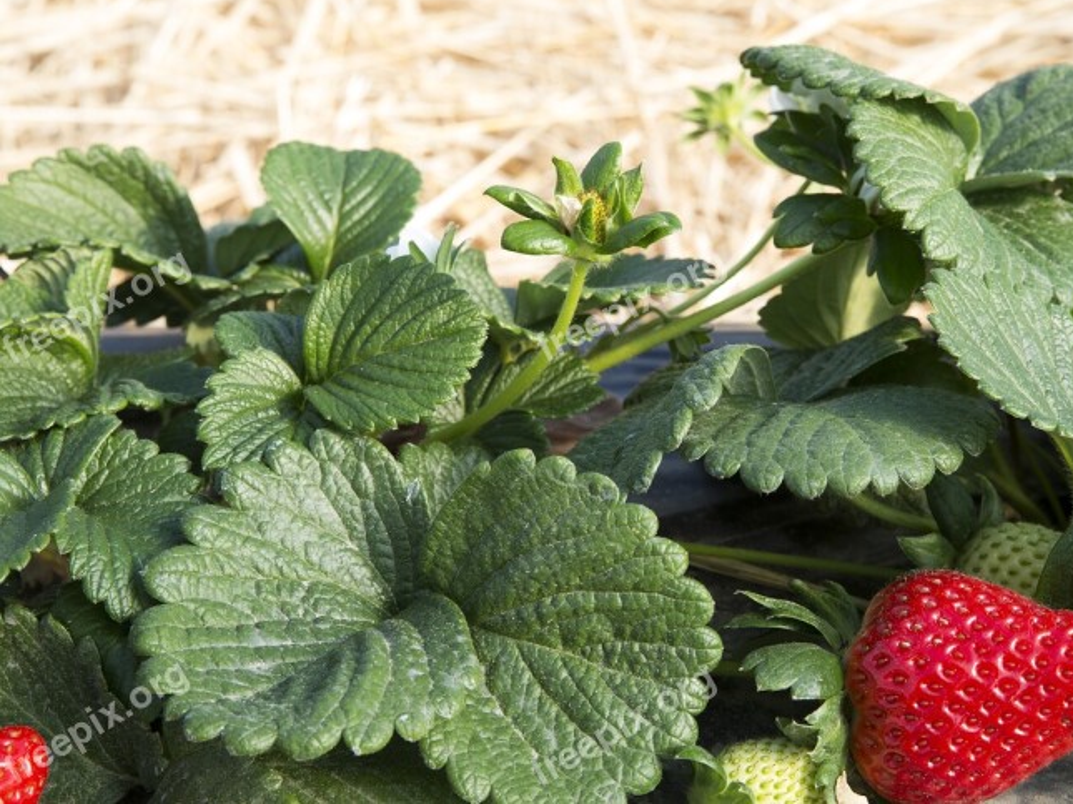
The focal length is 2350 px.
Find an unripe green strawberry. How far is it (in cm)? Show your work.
Pixel: (1008, 555)
Edges: (957, 563), (1052, 548)
Apparent size = √((1052 - 957)² + (563 - 548)²) = 96 px
Actual size ≈ 1.8 cm
Distance = focal length × actual size / apparent size = 2350 × 1.8 / 96 = 44.1 cm
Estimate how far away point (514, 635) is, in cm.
40.1
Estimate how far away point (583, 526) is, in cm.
40.0
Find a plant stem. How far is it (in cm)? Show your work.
Pixel: (697, 317)
Edges: (588, 367), (829, 255)
Apparent size = √((829 - 588)² + (367 - 255)²) = 266 px
Actual size ≈ 5.4 cm
Distance = focal length × actual size / apparent size = 2350 × 5.4 / 266 = 47.7 cm
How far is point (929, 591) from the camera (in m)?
0.411
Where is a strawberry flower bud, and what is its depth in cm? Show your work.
Pixel: (584, 212)
Edges: (488, 195), (676, 217)
Apparent size = √((676 - 488)² + (217 - 195)²) = 189 px
Actual size ≈ 3.2 cm
Distance = focal length × actual size / apparent size = 2350 × 3.2 / 189 = 39.8 cm
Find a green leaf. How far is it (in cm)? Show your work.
Pixel: (787, 433)
Edges: (588, 436), (990, 436)
Apparent size = 990 - 588 = 402 px
Actual size ≈ 7.1 cm
Distance = focal length × actual size / apparent size = 2350 × 7.1 / 402 = 41.5 cm
